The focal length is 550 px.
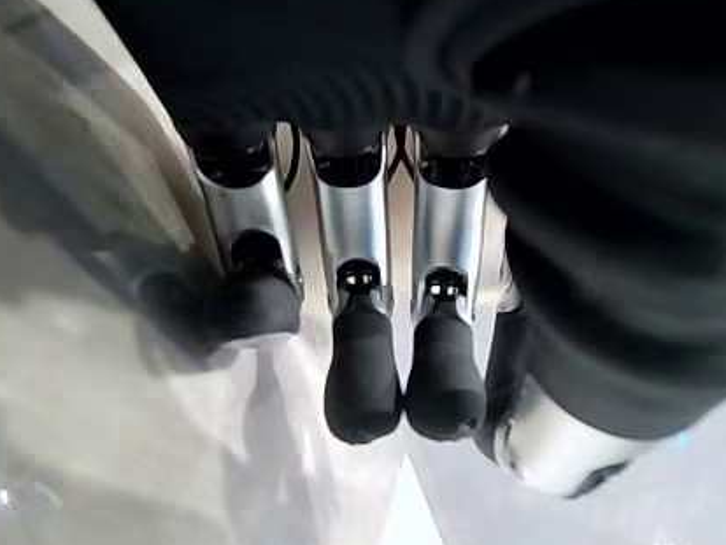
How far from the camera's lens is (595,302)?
2.74 inches

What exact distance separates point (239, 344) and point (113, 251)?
1.19 inches

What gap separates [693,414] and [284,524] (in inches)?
4.17

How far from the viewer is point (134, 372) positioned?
10.8cm

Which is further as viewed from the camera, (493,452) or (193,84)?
(493,452)

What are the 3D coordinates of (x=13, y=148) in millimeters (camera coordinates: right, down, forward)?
(-58, -20, 102)

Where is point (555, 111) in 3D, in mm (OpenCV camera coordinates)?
(20, -17, 58)

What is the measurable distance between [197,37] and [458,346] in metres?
0.082

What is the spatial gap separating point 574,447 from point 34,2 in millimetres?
137

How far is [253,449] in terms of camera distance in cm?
13.8

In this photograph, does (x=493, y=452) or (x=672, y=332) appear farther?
(x=493, y=452)

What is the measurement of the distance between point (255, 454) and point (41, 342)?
0.207ft

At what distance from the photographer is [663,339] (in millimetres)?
67

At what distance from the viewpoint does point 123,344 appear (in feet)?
0.354

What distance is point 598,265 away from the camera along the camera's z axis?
0.212 feet

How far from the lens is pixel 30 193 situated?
3.99 inches

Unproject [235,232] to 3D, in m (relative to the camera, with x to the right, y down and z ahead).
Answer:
(-0.026, -0.008, 0.121)

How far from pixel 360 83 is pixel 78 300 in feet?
0.210

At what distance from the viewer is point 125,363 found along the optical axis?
10.7cm

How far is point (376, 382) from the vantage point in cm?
12.3

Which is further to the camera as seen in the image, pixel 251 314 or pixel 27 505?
pixel 251 314
